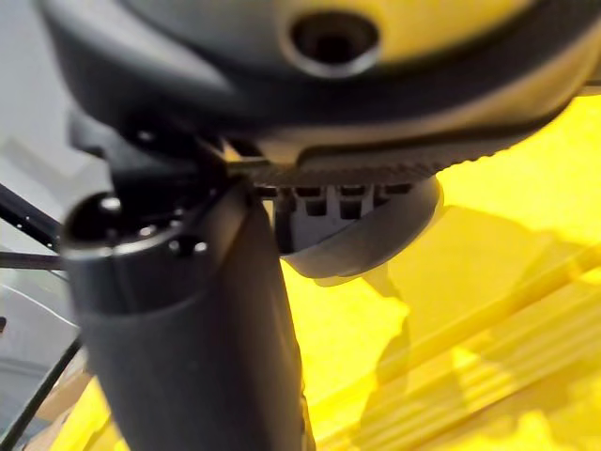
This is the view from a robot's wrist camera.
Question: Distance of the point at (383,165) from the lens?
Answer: 6.6 cm

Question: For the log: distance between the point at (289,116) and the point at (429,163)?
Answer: 3.6 cm

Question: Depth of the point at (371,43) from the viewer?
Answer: 4.6 cm

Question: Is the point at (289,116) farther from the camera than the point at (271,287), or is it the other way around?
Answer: the point at (271,287)

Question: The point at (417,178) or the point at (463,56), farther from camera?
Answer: the point at (417,178)

